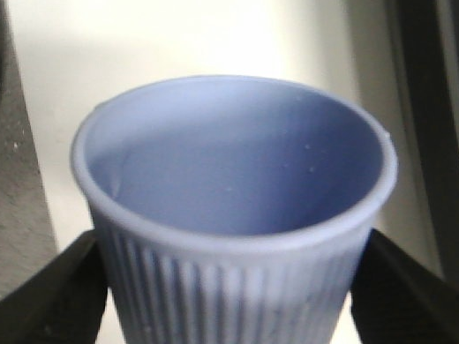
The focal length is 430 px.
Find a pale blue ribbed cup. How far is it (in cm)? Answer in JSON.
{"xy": [236, 190], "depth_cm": 15.9}
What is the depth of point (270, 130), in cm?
15.5
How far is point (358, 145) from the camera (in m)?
0.127
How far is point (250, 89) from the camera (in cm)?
14.9
